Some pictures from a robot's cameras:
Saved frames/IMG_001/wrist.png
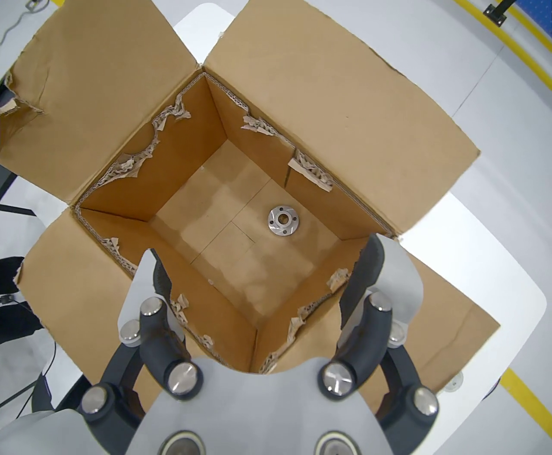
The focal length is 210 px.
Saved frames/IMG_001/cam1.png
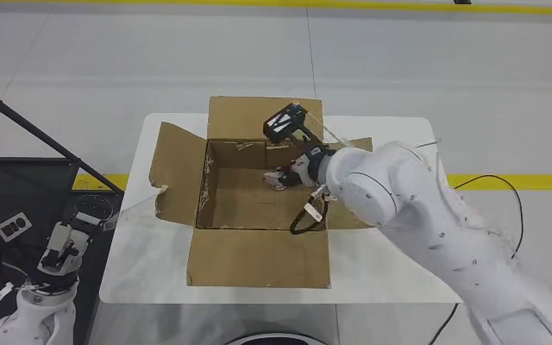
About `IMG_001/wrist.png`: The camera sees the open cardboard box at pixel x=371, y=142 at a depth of 8.8 in.
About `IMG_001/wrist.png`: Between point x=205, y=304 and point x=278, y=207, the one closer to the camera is point x=205, y=304.
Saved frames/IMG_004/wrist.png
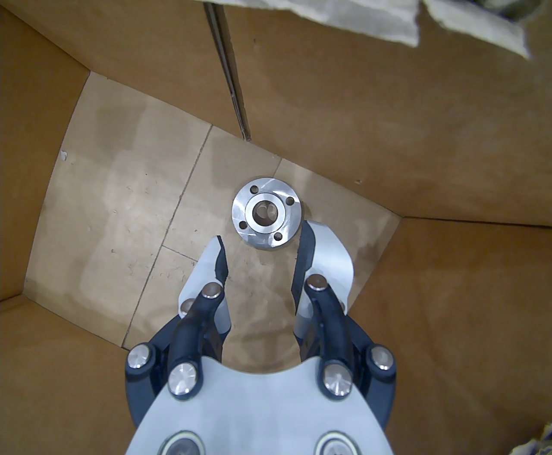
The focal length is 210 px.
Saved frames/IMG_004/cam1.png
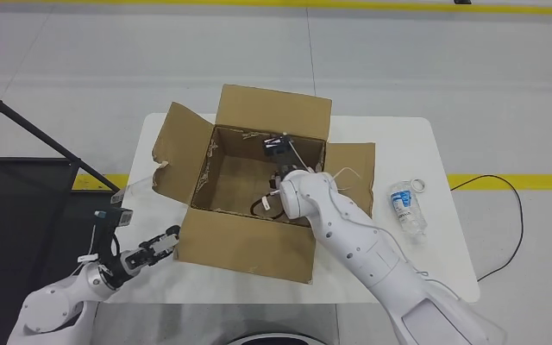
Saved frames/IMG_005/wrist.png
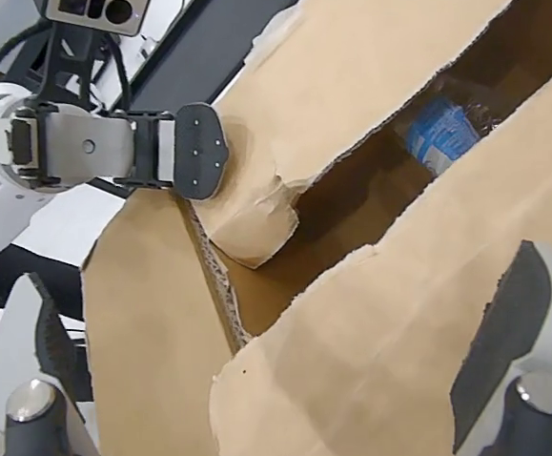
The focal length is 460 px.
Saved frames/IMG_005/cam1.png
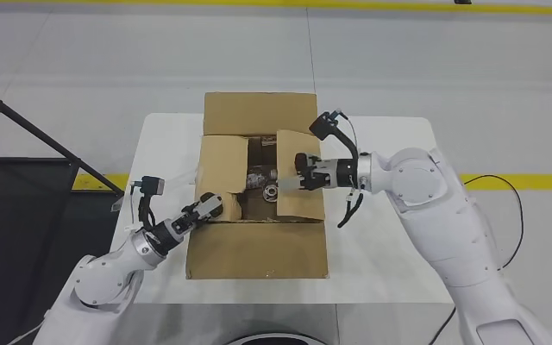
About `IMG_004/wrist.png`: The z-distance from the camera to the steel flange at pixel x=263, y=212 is 6.8 in.
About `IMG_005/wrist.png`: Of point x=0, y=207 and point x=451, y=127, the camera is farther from point x=0, y=207.
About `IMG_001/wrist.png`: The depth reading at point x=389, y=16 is 44.0 in.
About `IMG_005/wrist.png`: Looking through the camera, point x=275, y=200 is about 10.4 in away.
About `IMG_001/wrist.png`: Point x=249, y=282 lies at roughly 15.1 in from the camera.
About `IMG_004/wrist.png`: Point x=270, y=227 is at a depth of 6.6 in.
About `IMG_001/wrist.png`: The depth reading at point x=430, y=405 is 2.3 in.
